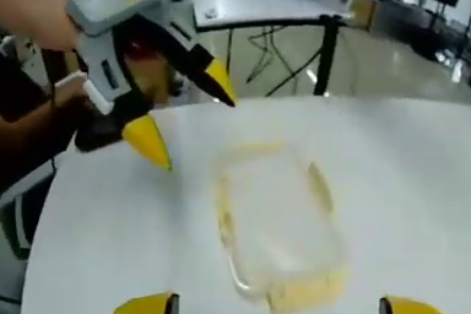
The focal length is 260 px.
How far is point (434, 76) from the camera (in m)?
3.007
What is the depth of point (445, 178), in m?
0.322
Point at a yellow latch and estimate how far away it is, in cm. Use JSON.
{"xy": [309, 288], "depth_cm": 20.8}
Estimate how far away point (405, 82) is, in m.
2.585
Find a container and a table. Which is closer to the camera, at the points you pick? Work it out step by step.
Container: at (276, 211), depth ≈ 26.2 cm
Table: at (129, 242), depth ≈ 22.1 cm
Comparison: 22.1 < 26.2
Answer: table
